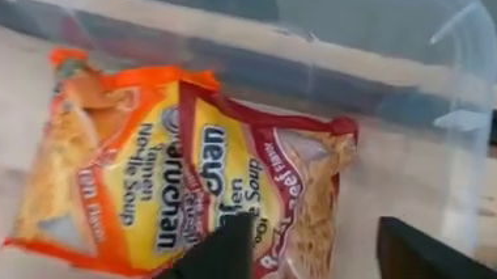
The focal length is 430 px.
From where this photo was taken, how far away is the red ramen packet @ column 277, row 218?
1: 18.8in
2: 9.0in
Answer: 2
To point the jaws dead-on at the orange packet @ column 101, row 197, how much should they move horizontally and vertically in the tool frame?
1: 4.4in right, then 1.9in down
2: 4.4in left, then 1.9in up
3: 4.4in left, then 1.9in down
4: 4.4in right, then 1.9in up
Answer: 3
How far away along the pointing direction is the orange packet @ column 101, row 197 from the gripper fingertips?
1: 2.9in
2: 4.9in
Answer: 2
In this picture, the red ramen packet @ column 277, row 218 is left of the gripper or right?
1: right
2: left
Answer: 2
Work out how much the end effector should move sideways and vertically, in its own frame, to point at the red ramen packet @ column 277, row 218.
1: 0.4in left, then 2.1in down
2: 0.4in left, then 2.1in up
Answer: 1
